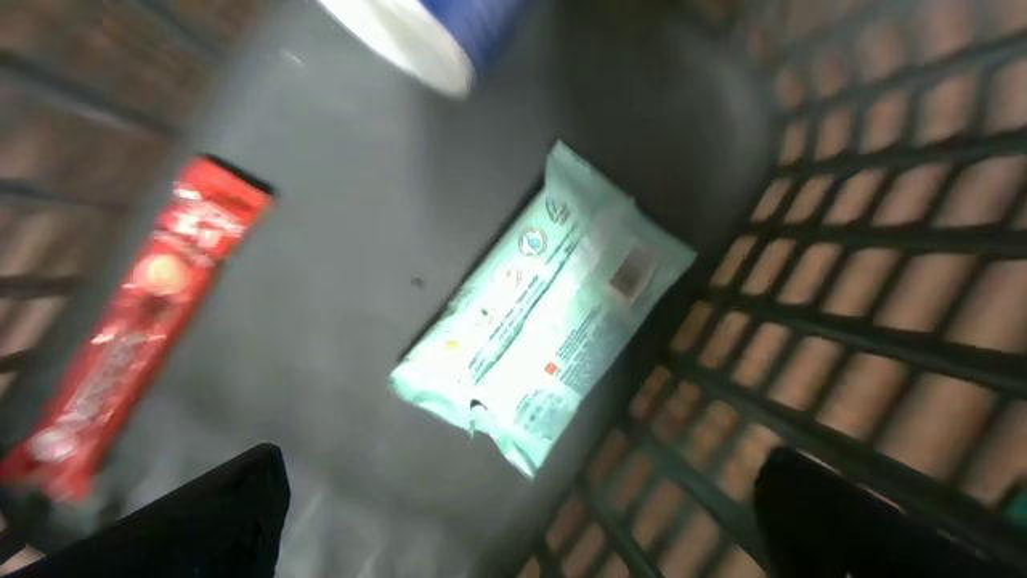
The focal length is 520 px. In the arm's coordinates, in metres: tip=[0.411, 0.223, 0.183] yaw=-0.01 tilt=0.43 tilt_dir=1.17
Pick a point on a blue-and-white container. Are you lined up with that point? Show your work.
Blue-and-white container: at (426, 31)
Where the gripper would land: (460, 345)
Offset right in the picture ≈ -0.015 m
Offset up in the picture ≈ 0.121 m
Picture right, in the arm's axes = (cos(yaw), sin(yaw)) = (cos(-0.01), sin(-0.01)) = (1.000, -0.010)
Picture up, in the arm's axes = (-sin(yaw), cos(yaw)) = (0.010, 1.000)
Move = offset right × picture right + offset up × picture up = -0.015 × (1.000, -0.010) + 0.121 × (0.010, 1.000) = (-0.014, 0.121) m
Goal = tip + move = (0.411, 0.223) + (-0.014, 0.121) = (0.397, 0.344) m
Length of the move = √((-0.014)² + 0.121²) = 0.122 m
Lined up (within 0.02 m)? 0.122 ≥ 0.02, so no
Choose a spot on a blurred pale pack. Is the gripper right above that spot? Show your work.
Blurred pale pack: at (538, 313)
Where the gripper would land: (460, 345)
Offset right in the picture ≈ 0.036 m
Offset up in the picture ≈ 0.014 m
Picture right, in the arm's axes = (cos(yaw), sin(yaw)) = (cos(-0.01), sin(-0.01)) = (1.000, -0.010)
Picture up, in the arm's axes = (-sin(yaw), cos(yaw)) = (0.010, 1.000)
Move = offset right × picture right + offset up × picture up = 0.036 × (1.000, -0.010) + 0.014 × (0.010, 1.000) = (0.036, 0.014) m
Goal = tip + move = (0.411, 0.223) + (0.036, 0.014) = (0.447, 0.237) m
Length of the move = √(0.036² + 0.014²) = 0.039 m
Lined up (within 0.02 m)? 0.039 ≥ 0.02, so no
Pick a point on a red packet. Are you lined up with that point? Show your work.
Red packet: at (137, 328)
Where the gripper would land: (460, 345)
Offset right in the picture ≈ -0.140 m
Offset up in the picture ≈ 0.008 m
Picture right, in the arm's axes = (cos(yaw), sin(yaw)) = (cos(-0.01), sin(-0.01)) = (1.000, -0.010)
Picture up, in the arm's axes = (-sin(yaw), cos(yaw)) = (0.010, 1.000)
Move = offset right × picture right + offset up × picture up = -0.140 × (1.000, -0.010) + 0.008 × (0.010, 1.000) = (-0.140, 0.009) m
Goal = tip + move = (0.411, 0.223) + (-0.140, 0.009) = (0.271, 0.232) m
Length of the move = √((-0.140)² + 0.009²) = 0.140 m
Lined up (within 0.02 m)? 0.140 ≥ 0.02, so no
